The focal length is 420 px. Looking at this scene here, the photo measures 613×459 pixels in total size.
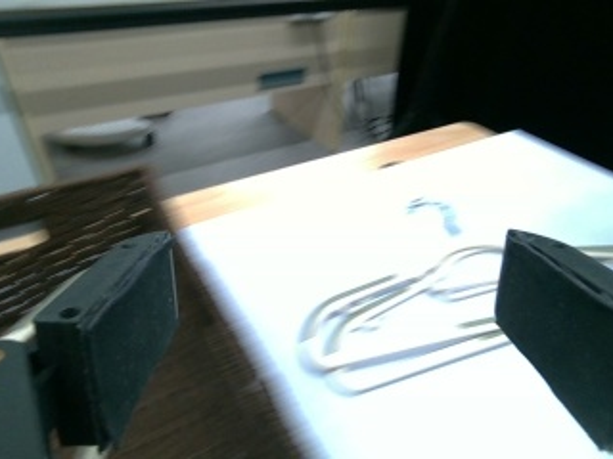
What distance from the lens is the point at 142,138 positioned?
1.912 metres

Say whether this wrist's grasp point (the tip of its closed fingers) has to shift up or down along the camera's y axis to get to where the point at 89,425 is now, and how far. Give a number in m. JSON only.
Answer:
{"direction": "down", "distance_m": 0.024}

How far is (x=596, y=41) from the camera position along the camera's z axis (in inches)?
41.74

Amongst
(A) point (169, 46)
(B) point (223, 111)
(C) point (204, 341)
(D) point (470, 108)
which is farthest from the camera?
(B) point (223, 111)

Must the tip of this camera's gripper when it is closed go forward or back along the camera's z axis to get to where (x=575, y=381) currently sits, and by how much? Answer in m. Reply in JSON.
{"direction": "back", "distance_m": 0.036}

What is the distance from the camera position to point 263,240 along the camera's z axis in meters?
0.459

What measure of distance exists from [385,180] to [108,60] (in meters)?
1.099

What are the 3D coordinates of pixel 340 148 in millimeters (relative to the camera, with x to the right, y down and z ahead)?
(154, -378, 1938)

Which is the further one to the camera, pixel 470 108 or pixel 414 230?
pixel 470 108

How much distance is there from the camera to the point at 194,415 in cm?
28.7

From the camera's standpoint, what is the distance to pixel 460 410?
31.2 cm

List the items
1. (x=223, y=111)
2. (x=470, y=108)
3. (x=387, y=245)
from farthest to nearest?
(x=223, y=111), (x=470, y=108), (x=387, y=245)

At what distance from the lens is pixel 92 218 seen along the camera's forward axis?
1.100ft

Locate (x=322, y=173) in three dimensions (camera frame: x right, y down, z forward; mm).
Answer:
(24, -84, 620)

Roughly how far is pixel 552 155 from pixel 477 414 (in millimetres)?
504

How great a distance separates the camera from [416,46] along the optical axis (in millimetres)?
1508

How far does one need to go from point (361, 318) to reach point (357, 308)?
0.012m

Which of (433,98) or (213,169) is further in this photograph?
(213,169)

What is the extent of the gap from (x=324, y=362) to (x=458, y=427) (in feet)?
0.353

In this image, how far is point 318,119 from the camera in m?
1.944

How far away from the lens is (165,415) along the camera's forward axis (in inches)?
11.27

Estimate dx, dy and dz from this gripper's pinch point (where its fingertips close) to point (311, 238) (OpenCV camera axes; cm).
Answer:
(-0.1, 0.2, 35.3)

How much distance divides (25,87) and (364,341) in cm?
131.0

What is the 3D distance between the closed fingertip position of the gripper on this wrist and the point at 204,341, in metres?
0.243

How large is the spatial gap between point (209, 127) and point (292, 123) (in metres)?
0.422

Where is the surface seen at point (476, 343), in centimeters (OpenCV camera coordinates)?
(14.6, 9.8, 36.2)

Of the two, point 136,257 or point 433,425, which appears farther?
point 433,425
